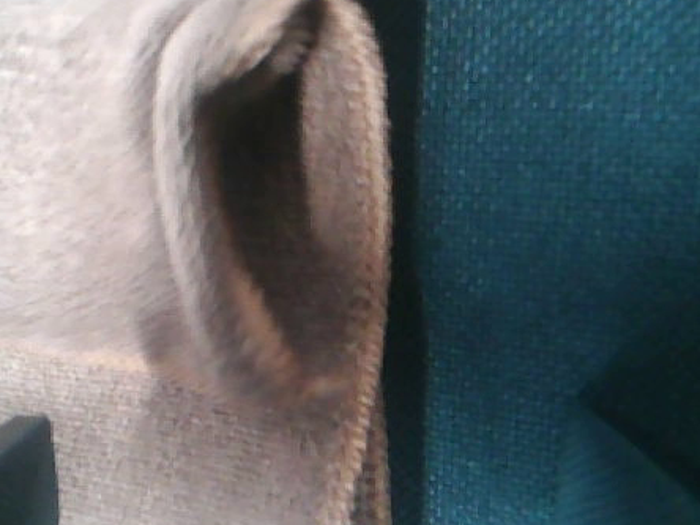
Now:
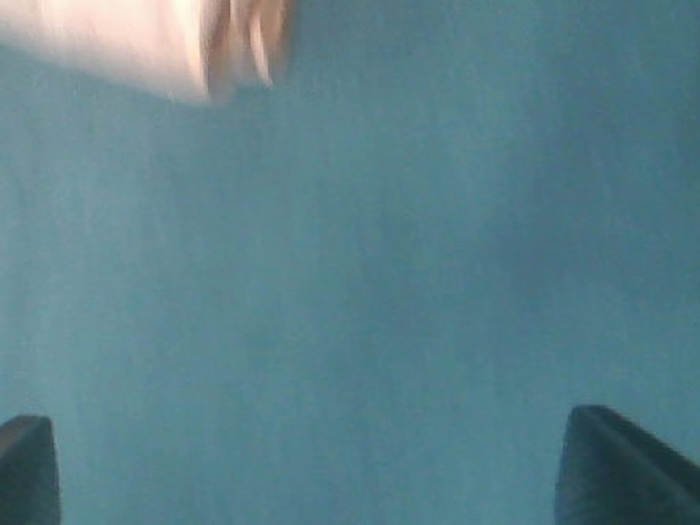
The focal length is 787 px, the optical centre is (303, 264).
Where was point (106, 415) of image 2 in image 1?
out of view
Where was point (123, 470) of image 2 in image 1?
out of view
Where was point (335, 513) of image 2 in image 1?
out of view
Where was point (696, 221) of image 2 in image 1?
out of view
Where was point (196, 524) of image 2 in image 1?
out of view
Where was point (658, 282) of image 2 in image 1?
out of view
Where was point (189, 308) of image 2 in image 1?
out of view
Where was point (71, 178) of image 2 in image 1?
out of view
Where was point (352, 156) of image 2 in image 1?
out of view
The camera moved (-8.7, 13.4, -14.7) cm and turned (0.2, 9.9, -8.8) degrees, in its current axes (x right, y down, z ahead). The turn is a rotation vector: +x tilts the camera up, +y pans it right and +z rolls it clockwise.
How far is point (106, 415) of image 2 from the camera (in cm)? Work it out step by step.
Match in image 1: out of view, so can't triangulate
Depth ≈ 36.1 cm
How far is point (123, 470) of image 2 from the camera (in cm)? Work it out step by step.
Match in image 1: out of view, so can't triangulate
Depth ≈ 36.5 cm
